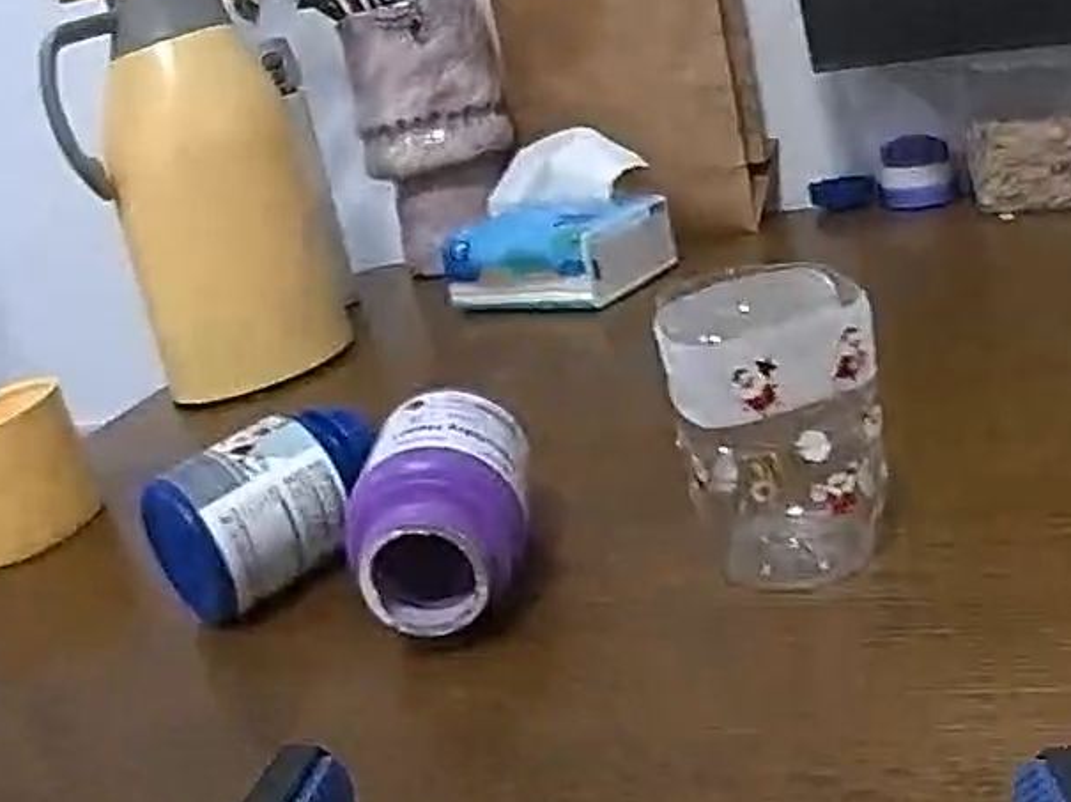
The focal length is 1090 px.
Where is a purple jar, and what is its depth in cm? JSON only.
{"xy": [438, 521], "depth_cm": 33.4}
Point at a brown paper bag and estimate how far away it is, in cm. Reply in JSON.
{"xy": [625, 18], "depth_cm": 81.0}
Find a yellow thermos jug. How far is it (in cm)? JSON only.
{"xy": [202, 170], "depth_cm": 63.5}
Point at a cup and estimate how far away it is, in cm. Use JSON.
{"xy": [6, 466], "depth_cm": 49.2}
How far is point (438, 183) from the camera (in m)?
0.875
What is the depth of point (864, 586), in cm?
34.6
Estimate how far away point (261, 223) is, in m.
0.668
